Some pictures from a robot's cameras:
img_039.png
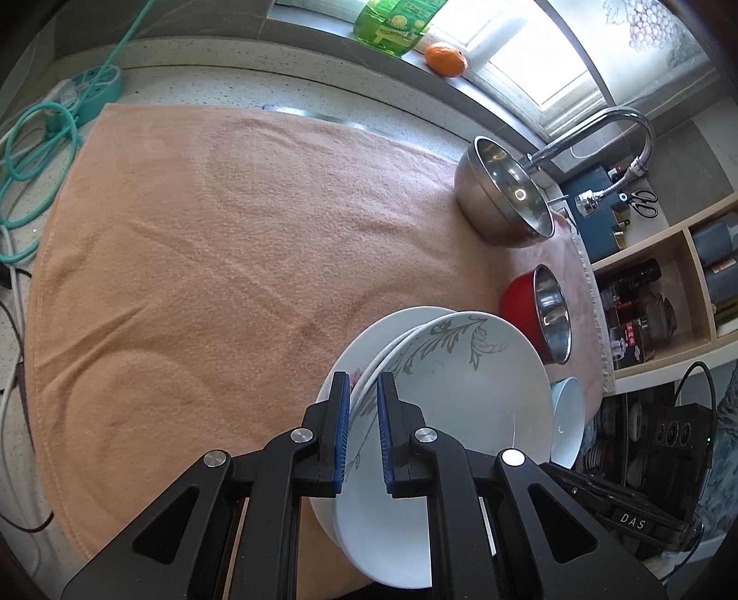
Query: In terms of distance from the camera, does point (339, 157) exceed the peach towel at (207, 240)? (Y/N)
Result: Y
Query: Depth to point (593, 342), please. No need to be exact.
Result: 46 cm
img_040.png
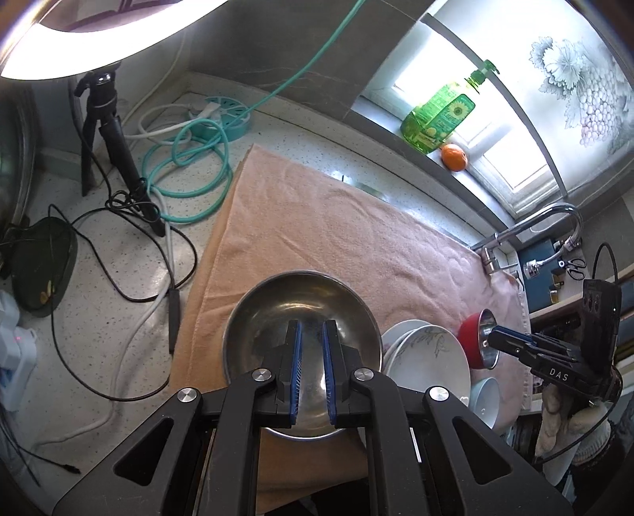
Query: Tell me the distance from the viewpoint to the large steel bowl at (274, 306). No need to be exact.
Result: 21 cm
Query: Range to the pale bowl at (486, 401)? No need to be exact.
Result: 30 cm
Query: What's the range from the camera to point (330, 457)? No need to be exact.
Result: 22 cm
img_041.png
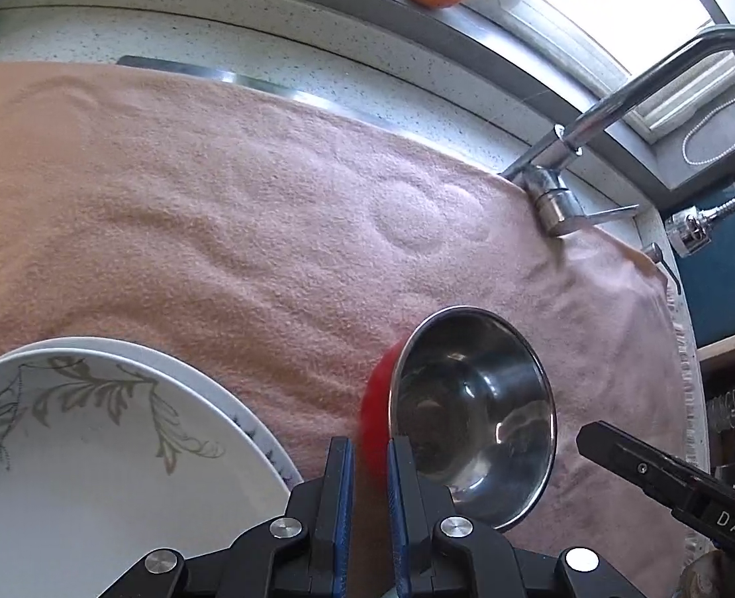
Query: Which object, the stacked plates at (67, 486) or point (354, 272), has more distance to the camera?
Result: point (354, 272)
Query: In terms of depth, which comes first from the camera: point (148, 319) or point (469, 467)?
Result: point (148, 319)
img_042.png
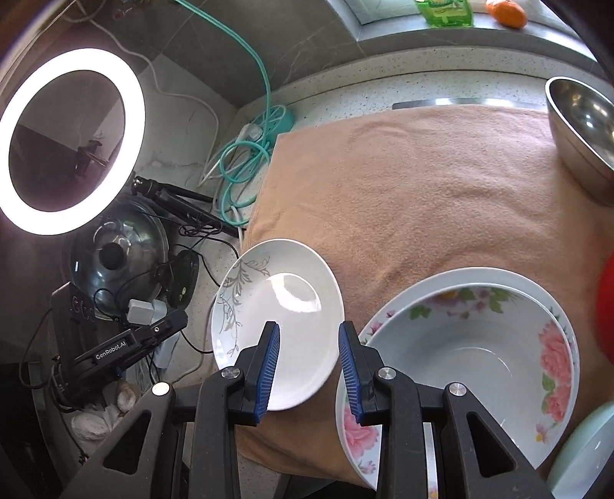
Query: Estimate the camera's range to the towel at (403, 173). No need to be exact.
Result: 22 cm
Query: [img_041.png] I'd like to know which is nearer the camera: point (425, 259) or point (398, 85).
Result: point (425, 259)
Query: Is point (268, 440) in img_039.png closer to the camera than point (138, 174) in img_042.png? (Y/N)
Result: Y
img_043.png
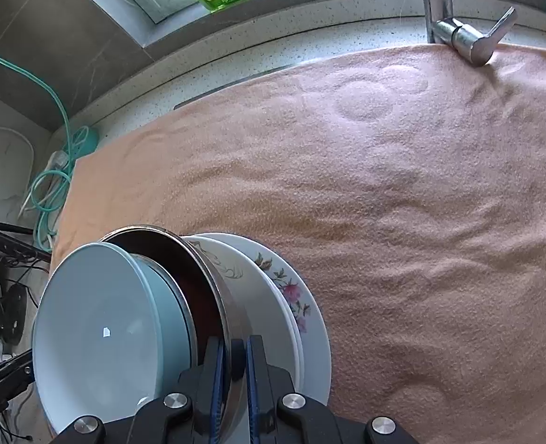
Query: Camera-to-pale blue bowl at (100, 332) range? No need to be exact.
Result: 13 cm
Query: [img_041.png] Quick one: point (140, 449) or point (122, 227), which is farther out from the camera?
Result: point (122, 227)
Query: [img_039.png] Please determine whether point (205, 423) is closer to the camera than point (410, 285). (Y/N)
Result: Y
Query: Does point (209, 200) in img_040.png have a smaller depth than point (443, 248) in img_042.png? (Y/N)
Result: N
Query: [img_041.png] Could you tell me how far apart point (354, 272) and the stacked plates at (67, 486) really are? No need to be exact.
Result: 19 cm
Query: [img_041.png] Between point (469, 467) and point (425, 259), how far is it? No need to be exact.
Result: 14 cm
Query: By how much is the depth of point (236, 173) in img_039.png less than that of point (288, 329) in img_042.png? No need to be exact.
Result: 6 cm
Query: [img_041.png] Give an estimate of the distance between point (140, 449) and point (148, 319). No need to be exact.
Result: 7 cm
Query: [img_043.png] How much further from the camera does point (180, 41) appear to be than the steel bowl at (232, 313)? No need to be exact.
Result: 30 cm
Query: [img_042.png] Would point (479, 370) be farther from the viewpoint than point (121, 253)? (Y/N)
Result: N
